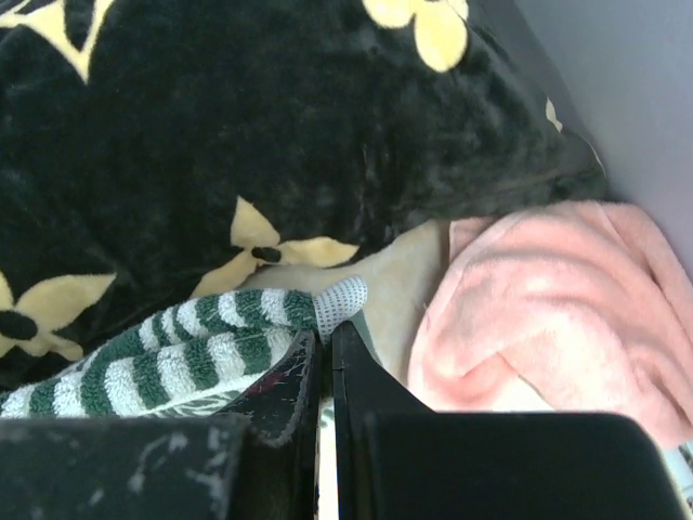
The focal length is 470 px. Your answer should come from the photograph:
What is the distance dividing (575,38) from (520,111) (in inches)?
5.22

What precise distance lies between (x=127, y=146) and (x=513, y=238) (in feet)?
1.070

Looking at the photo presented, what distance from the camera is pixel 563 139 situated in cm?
39.7

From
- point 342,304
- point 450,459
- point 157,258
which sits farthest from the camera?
point 157,258

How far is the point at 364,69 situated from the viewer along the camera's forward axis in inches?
12.57

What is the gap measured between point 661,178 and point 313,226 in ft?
0.988

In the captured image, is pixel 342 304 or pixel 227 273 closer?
pixel 342 304

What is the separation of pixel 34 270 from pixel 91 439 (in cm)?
36.9

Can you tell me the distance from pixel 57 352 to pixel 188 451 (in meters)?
0.454

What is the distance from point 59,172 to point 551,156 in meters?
0.377

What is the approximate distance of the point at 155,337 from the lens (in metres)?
0.171

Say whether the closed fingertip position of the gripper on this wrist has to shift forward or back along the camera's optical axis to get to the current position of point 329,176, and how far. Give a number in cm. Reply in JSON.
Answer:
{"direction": "forward", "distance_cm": 20.1}

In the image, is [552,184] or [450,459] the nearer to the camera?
[450,459]

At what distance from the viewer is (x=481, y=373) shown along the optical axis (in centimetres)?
43.1

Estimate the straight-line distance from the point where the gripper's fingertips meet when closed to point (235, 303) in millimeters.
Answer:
36

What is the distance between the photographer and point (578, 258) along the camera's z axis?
42.0 cm

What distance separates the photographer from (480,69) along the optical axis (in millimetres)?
343

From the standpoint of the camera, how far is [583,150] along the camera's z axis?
41.9 centimetres

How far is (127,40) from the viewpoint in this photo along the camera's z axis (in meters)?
0.317

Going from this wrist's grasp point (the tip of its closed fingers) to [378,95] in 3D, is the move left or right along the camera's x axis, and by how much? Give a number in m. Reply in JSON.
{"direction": "right", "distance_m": 0.026}

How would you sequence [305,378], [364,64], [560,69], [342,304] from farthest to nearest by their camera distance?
[560,69] → [364,64] → [342,304] → [305,378]

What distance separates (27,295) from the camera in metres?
0.343

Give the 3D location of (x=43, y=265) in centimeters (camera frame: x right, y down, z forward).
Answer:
(-22.0, 0.4, 33.7)

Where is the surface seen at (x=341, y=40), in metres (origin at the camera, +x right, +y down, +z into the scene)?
(-0.003, -0.147, 0.314)

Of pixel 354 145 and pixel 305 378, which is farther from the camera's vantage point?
pixel 354 145

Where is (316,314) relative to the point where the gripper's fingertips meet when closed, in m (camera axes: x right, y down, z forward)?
(-0.005, -0.004, 0.001)

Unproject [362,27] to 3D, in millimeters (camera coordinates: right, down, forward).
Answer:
(11, -157, 316)
